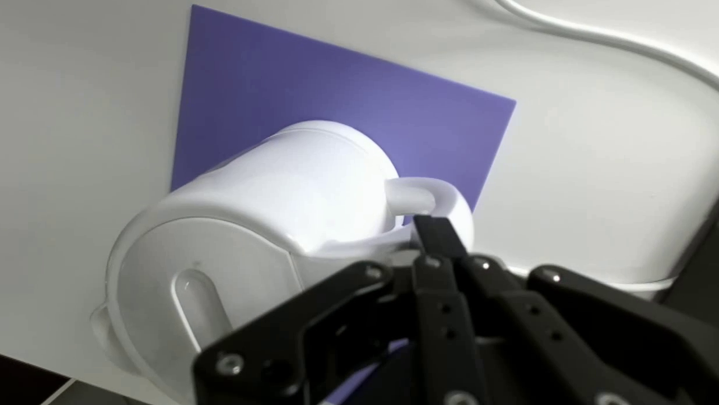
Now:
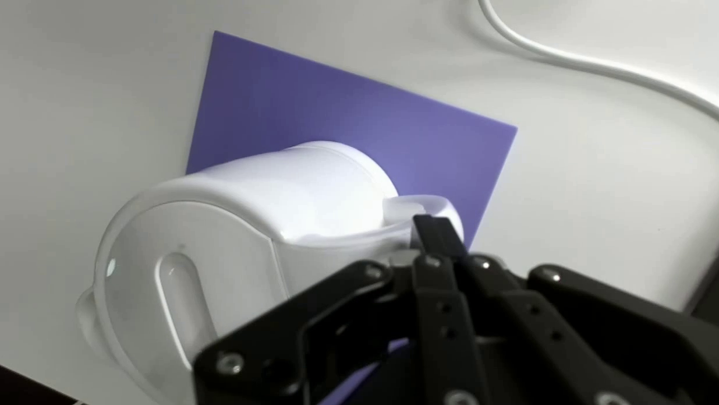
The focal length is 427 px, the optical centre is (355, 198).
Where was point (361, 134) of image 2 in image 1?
[356, 113]
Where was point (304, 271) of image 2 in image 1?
hidden
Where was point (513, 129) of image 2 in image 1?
[512, 103]
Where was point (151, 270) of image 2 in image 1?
[166, 287]
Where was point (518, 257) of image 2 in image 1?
[516, 228]
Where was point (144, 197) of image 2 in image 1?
[150, 214]
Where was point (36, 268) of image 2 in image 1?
[27, 259]
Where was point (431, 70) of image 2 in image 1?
[426, 43]
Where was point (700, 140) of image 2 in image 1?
[697, 109]
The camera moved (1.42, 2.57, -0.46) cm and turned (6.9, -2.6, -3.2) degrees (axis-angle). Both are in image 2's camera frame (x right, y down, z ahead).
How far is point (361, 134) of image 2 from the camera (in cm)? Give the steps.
Match in image 1: (356, 113)
Lens distortion: small
Without the rotation = (356, 113) rotated by (-6.9, 2.6, 3.2) degrees = (378, 166)
Shift in y = 166 − 134 = 32 px
Pixels from centre = 166 − 198 = -32 px
Depth = (focal length × move down − pixels from centre × move ahead) / shift = (427 × 2.57 − (-32) × (-0.46)) / 32 = (1097.39 − 14.72) / 32 = 1082.67 / 32 = 33.8 cm
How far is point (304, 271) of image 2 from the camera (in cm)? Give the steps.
Match in image 1: hidden, so can't triangulate
Depth ≈ 18.2 cm
